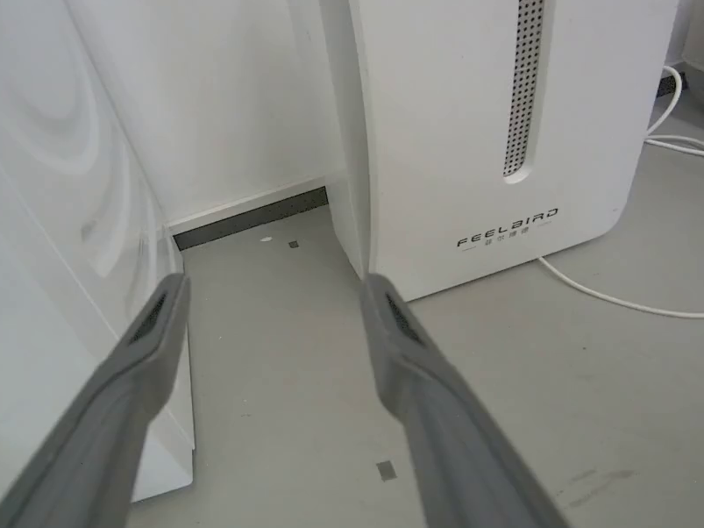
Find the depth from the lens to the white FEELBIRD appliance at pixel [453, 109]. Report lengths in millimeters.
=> That's 470 mm.
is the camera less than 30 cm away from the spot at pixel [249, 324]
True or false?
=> false
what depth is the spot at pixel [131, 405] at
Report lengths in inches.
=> Roughly 2.7 in.
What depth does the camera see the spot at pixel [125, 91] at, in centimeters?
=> Somewhere near 65.1 cm.
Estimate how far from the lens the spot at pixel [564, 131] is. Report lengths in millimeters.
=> 544 mm or so.
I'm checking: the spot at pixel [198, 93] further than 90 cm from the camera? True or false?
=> false
